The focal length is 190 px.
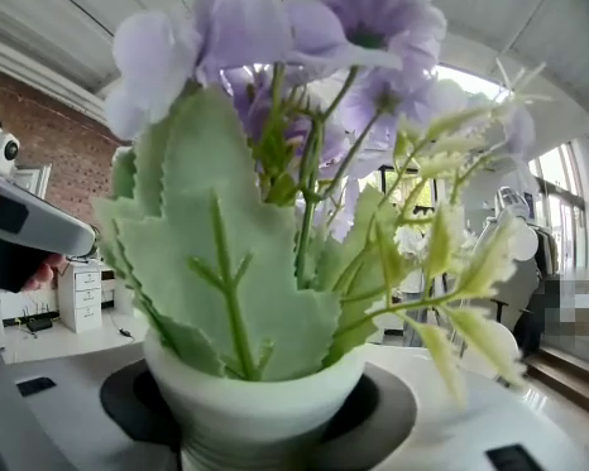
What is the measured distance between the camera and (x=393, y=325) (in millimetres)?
2419

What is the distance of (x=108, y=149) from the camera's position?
5.746ft

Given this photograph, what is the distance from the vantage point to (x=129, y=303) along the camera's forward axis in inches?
72.85

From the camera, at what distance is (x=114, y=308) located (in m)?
1.836

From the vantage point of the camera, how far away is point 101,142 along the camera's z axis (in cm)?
163.1

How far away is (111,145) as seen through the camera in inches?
70.62

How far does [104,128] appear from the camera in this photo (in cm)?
162.0

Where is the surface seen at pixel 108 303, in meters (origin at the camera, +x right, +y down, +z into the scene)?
(-2.530, 0.941, 1.783)

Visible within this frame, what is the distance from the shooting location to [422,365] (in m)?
0.274
